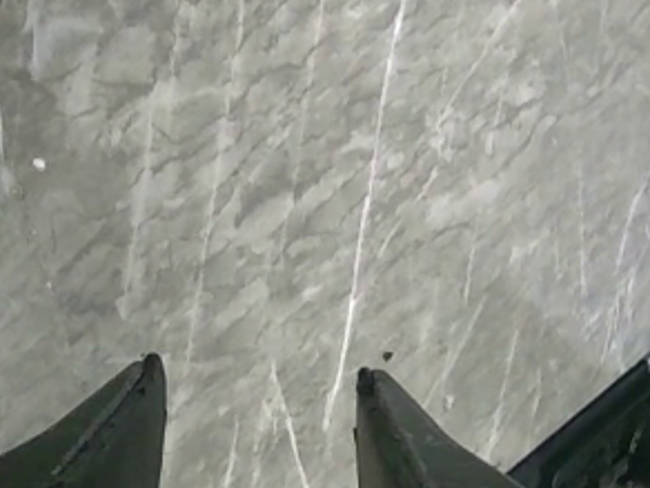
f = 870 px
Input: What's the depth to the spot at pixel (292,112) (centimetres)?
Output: 31 cm.
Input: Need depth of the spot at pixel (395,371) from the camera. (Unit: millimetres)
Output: 390 mm.
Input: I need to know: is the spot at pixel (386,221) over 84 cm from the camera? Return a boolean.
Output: False
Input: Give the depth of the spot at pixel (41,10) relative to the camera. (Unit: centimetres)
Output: 24 cm.
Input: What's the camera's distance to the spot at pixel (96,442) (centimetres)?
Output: 10 cm.
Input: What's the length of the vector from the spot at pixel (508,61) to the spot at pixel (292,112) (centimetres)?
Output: 12 cm.
